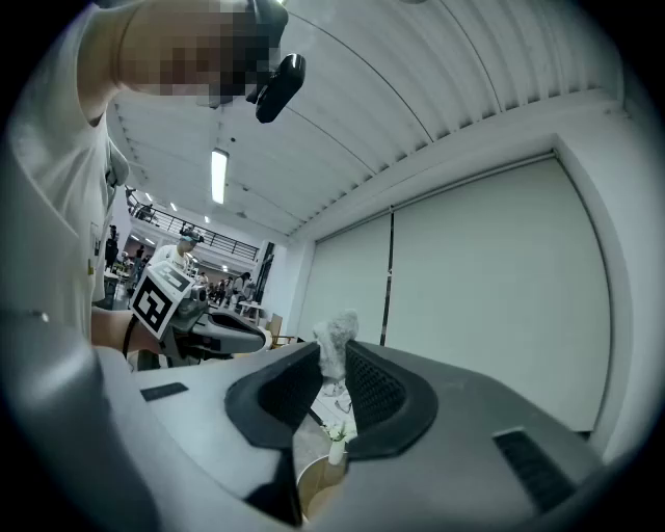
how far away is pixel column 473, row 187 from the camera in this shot 3.5 ft
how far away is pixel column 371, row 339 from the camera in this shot 4.9 ft
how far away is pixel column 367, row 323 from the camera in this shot 5.3 ft
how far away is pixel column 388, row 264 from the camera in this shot 5.4 ft
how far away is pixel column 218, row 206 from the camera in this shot 9.5 ft
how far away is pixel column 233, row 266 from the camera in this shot 18.5 ft
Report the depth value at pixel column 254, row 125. 4.2 ft
